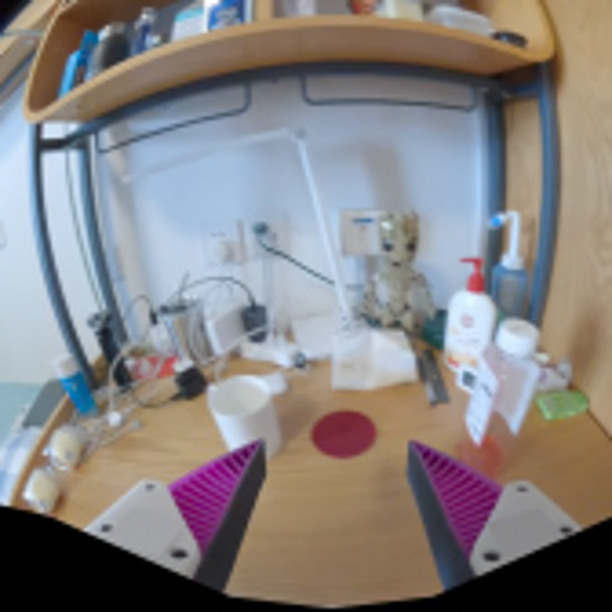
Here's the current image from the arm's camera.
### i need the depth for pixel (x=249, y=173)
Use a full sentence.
The camera sees pixel (x=249, y=173) at a depth of 55.6 centimetres.

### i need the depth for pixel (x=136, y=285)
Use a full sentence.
The camera sees pixel (x=136, y=285) at a depth of 63.8 centimetres.

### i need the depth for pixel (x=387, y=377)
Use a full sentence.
The camera sees pixel (x=387, y=377) at a depth of 46.3 centimetres.

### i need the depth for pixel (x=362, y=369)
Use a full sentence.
The camera sees pixel (x=362, y=369) at a depth of 46.6 centimetres.

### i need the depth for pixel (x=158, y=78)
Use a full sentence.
The camera sees pixel (x=158, y=78) at a depth of 32.8 centimetres.

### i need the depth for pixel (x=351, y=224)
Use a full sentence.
The camera sees pixel (x=351, y=224) at a depth of 55.2 centimetres.

